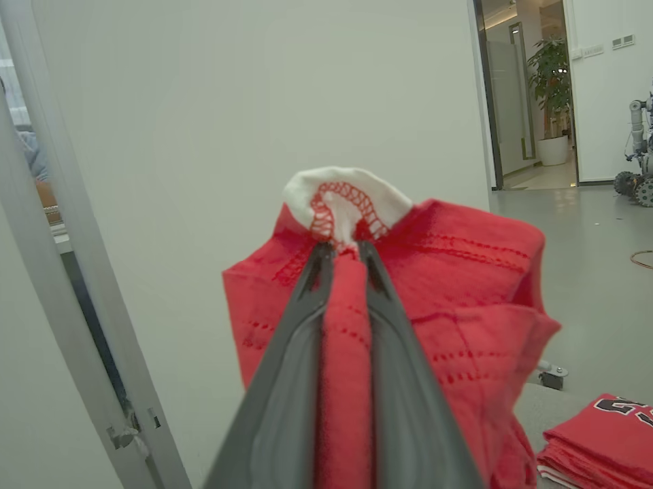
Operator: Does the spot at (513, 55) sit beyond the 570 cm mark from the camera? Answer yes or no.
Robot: no
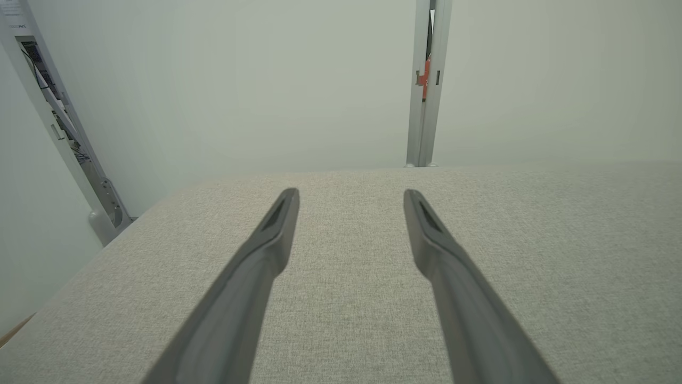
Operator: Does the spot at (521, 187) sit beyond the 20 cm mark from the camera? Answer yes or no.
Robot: yes
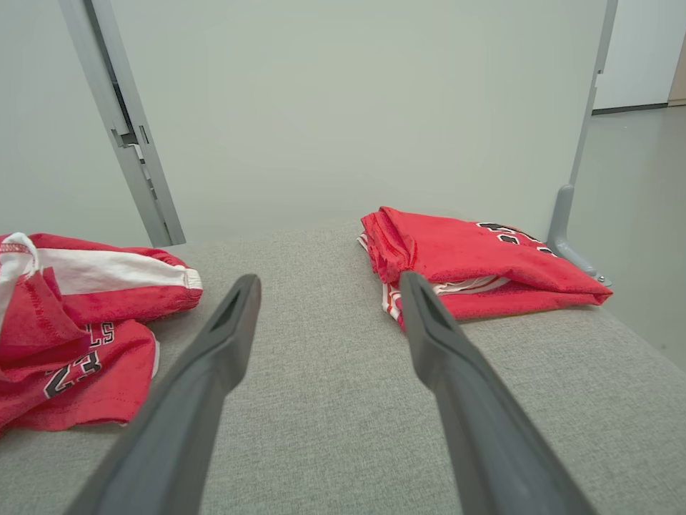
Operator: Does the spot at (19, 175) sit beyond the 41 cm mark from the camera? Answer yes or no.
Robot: yes
